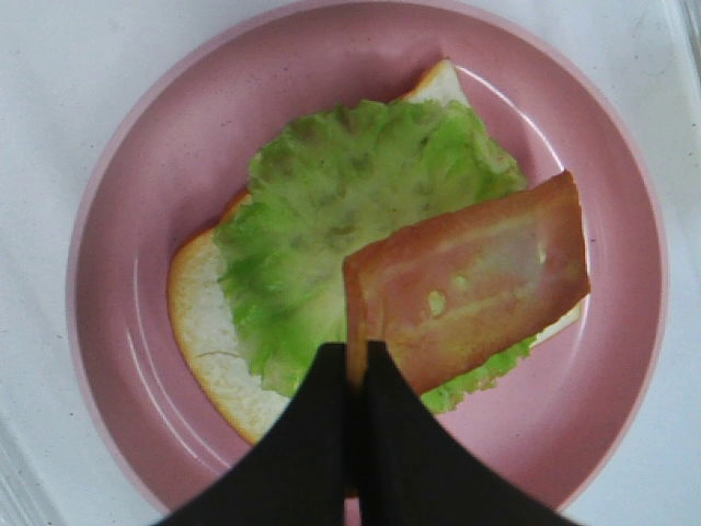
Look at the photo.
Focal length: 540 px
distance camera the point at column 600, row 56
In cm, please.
Looks like 22.1 cm.
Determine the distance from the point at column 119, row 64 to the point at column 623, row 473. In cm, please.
Somewhere around 27.3 cm.
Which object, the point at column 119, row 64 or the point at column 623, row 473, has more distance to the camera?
Looks like the point at column 623, row 473.
